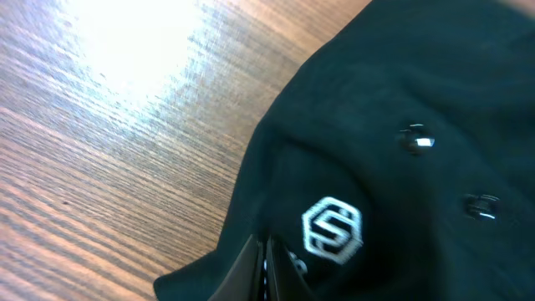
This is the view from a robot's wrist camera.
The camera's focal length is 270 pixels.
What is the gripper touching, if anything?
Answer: Possibly the dark fabric; contact is unclear.
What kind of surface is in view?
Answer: It is a brown wood-grain surface with a shiny reflection.
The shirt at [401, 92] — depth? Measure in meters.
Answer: 0.133 m, roughly.
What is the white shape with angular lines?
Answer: It is a hexagonal logo resembling a letter S.
